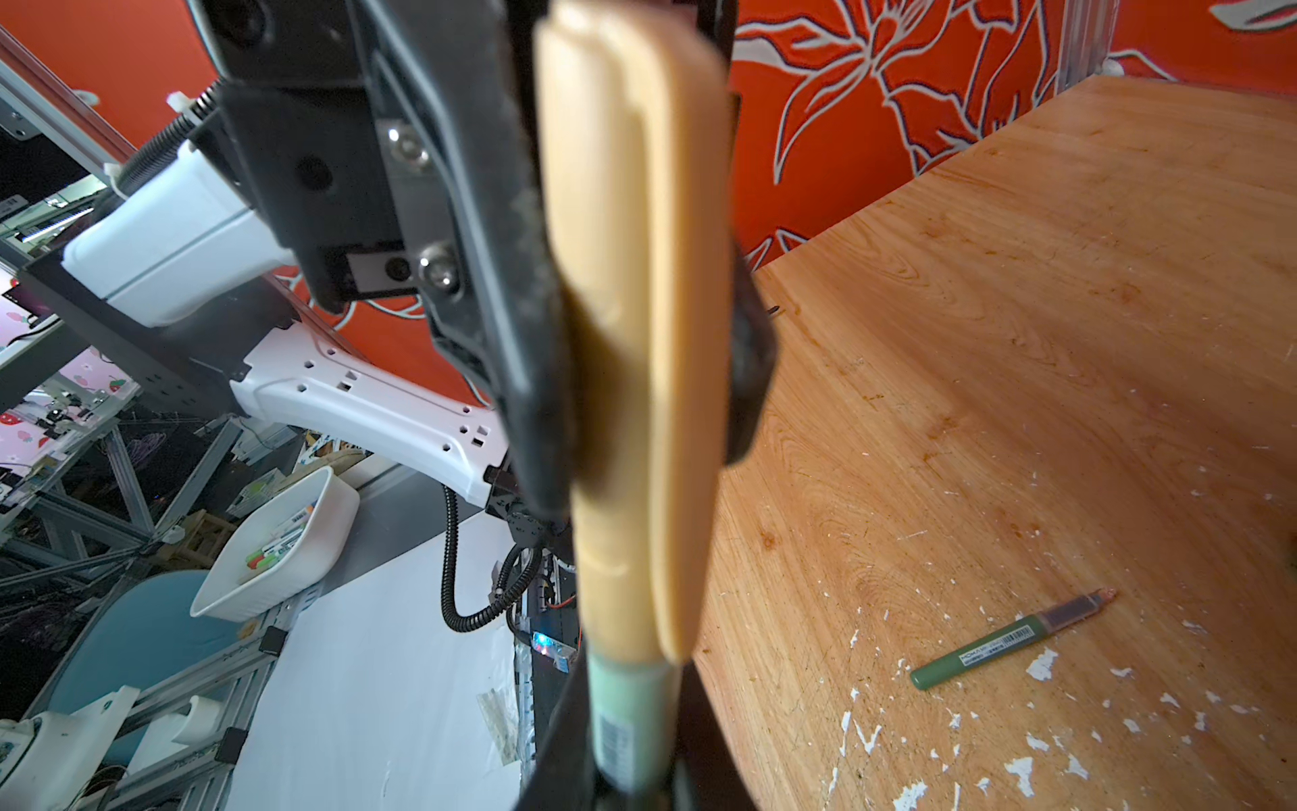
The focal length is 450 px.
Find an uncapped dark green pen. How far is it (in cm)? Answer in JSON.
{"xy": [1010, 639], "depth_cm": 27.1}
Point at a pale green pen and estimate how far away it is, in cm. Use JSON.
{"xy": [627, 709], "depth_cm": 5.7}
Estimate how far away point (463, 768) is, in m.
0.385
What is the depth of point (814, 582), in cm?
35.0
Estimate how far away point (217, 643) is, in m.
0.742
